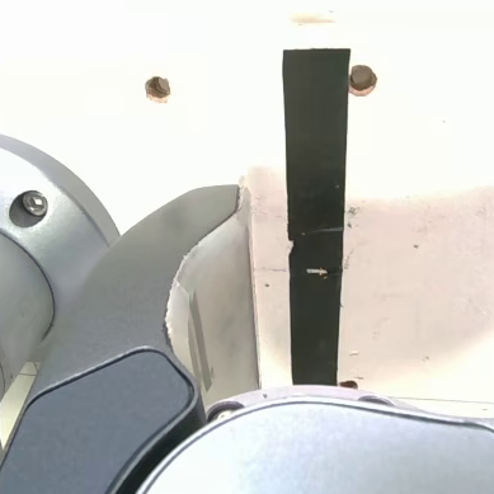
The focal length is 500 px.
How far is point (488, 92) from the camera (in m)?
0.147
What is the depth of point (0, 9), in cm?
15.2
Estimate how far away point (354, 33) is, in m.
0.143
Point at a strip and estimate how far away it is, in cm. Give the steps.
Position in the image: (316, 216)
Opposite edges: (287, 216), (343, 216)
Apparent size = 343 − 287 = 56 px
Physical size ≈ 2.0 cm
Distance from the camera = focal length × physical size ÷ apparent size = 500 × 2.0 ÷ 56 = 17.9 cm
